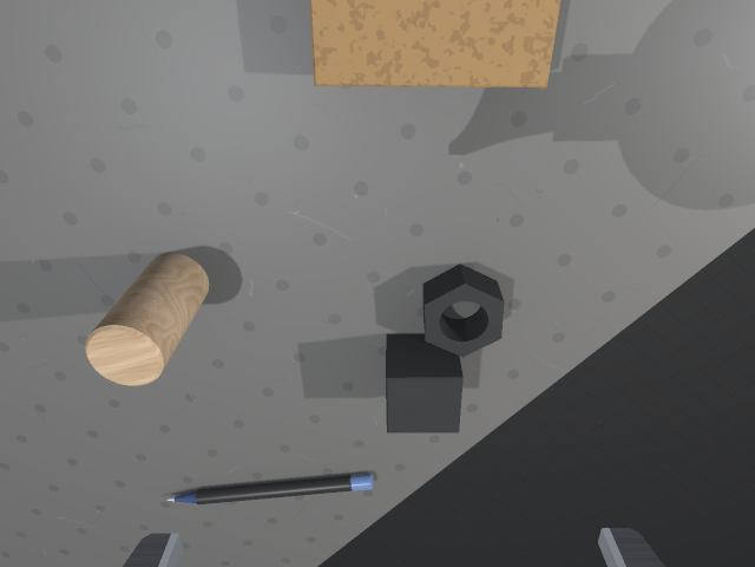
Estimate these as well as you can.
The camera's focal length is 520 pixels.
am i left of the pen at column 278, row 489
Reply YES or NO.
NO

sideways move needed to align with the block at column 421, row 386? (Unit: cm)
1.9 cm right

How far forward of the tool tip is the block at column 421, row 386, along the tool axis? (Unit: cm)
14.2 cm

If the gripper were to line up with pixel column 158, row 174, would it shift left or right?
left

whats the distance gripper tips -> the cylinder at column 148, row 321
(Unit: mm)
161 mm

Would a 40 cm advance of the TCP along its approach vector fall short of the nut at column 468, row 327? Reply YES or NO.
NO

